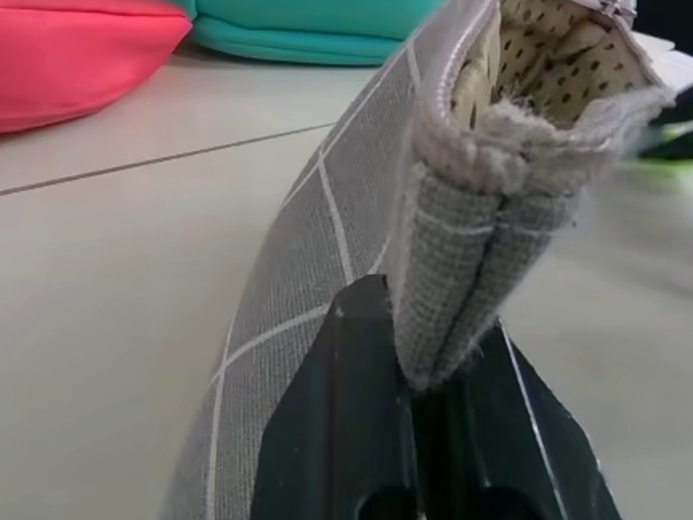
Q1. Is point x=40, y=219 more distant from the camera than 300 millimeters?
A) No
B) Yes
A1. A

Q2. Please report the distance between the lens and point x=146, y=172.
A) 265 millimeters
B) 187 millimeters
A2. A

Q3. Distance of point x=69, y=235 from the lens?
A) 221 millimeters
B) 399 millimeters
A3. A

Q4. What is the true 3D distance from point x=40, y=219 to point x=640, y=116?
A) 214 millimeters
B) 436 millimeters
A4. A

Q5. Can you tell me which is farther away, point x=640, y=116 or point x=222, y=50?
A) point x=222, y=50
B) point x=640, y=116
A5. A

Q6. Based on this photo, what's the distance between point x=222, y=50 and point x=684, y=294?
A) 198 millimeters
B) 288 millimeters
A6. B

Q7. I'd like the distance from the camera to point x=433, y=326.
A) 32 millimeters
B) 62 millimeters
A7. B

